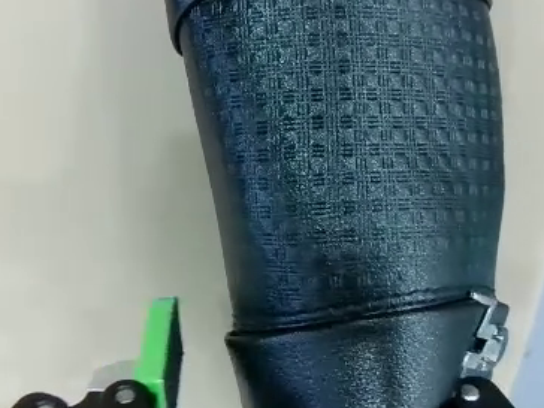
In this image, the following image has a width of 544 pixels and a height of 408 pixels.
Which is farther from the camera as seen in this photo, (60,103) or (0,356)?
(0,356)

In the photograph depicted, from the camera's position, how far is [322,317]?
0.333 ft

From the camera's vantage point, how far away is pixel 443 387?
0.329ft

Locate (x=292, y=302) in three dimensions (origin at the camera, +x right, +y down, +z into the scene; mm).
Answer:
(4, 19, 103)

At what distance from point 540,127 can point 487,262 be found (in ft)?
0.277

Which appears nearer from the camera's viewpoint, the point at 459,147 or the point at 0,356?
the point at 459,147

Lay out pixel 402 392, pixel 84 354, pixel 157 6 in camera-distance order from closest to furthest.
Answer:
pixel 402 392 → pixel 157 6 → pixel 84 354

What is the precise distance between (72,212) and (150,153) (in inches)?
1.61

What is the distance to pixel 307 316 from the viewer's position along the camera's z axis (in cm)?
10.2

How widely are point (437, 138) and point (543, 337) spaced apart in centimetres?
167.5

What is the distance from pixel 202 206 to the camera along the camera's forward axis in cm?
19.0

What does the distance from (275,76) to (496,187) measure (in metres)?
0.056

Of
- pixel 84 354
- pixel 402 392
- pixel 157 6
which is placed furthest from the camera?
pixel 84 354

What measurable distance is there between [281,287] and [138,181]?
0.097 m

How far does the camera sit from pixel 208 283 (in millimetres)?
209

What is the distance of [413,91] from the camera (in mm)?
106

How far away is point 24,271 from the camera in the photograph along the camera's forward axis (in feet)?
0.677

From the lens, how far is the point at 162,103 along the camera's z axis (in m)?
0.168

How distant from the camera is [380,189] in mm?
105

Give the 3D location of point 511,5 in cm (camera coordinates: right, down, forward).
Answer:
(7.6, -6.1, 15.0)

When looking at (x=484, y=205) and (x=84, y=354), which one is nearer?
(x=484, y=205)

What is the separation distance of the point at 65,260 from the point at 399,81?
15.3cm

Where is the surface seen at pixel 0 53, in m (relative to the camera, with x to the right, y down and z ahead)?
(-0.088, -0.049, 0.157)
